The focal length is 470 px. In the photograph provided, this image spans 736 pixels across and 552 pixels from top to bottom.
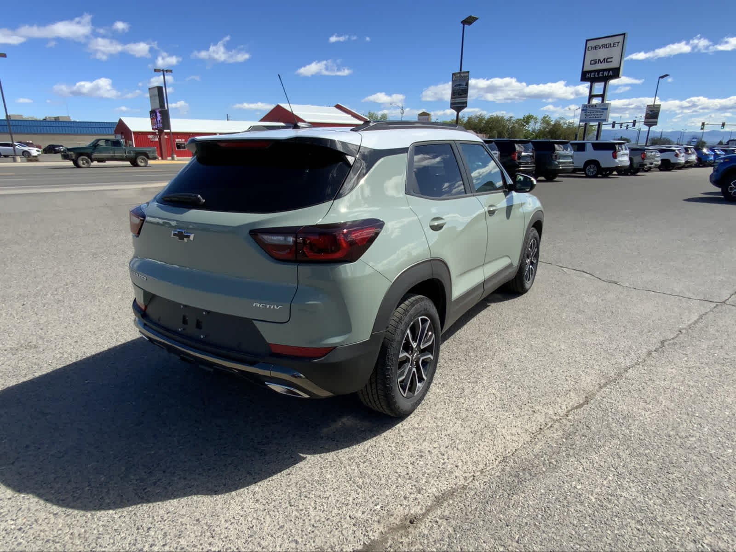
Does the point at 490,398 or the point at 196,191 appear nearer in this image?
the point at 196,191

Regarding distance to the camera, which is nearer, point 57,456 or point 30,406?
point 57,456

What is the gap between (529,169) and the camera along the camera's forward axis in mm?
19438

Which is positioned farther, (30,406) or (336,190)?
(30,406)

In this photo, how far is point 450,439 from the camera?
2.81 m

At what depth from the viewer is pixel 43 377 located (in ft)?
11.2

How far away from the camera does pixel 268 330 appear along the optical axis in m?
2.38

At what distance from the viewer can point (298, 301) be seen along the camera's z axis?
231cm

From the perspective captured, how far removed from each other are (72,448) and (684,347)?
4.68m

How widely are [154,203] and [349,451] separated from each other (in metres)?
1.94

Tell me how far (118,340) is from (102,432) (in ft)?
4.65

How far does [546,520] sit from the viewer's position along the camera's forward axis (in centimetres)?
219

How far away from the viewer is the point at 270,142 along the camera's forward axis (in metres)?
2.55

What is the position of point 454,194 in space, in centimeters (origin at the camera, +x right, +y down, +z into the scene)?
(64, -60, 349)

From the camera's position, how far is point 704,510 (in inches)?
89.0

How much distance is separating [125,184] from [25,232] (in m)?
10.5

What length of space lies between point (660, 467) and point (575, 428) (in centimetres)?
48

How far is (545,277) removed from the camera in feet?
20.4

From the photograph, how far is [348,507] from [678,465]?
1.82 m

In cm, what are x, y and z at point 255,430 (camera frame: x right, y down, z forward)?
(-69, 95, 288)

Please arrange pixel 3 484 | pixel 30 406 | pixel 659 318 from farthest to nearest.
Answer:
pixel 659 318, pixel 30 406, pixel 3 484

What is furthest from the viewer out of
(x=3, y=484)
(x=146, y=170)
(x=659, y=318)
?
(x=146, y=170)

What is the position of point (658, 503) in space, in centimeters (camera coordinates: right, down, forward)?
(142, 111, 230)
